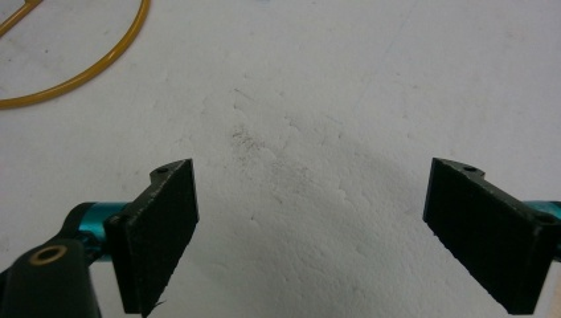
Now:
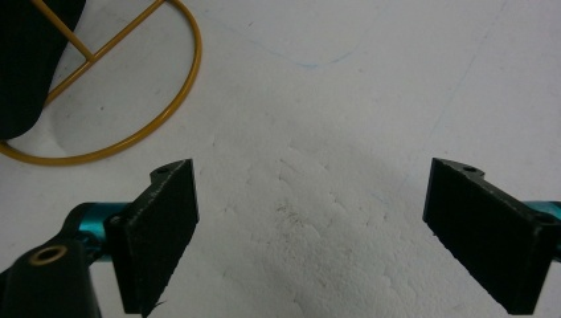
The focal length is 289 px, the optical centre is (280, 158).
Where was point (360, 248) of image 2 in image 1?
[317, 165]
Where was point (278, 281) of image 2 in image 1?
[236, 201]
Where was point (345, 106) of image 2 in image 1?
[300, 35]
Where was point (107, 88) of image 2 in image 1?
[52, 30]
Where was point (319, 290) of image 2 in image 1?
[277, 207]
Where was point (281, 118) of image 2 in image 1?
[235, 50]
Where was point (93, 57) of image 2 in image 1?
[33, 0]
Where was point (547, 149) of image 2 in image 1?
[496, 64]
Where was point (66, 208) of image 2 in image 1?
[13, 150]
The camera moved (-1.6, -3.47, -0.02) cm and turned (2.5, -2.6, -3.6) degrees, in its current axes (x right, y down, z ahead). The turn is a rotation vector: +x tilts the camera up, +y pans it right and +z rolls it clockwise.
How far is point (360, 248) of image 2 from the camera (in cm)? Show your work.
In image 1: (317, 165)
Lens distortion: small
Corrected for the turn = (317, 165) rotated by (-2.5, 2.6, 3.6) degrees = (330, 180)
Shift in y = 180 - 248 = -68 px
Pixels from centre = 180 - 158 = 22 px
Depth = (focal length × move down - pixels from centre × move ahead) / shift = (289 × (-3.47) - 22 × (-0.02)) / (-68) = (-1002.83 - (-0.44)) / (-68) = -1002.39 / (-68) = 14.7 cm
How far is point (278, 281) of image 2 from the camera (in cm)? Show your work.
In image 1: (236, 201)
Lens distortion: small
Corrected for the turn = (236, 201) rotated by (-2.5, 2.6, 3.6) degrees = (246, 211)
Shift in y = 211 - 281 = -70 px
Pixels from centre = 211 - 158 = 53 px
Depth = (focal length × move down - pixels from centre × move ahead) / shift = (289 × (-3.47) - 53 × (-0.02)) / (-70) = (-1002.83 - (-1.06)) / (-70) = -1001.77 / (-70) = 14.3 cm
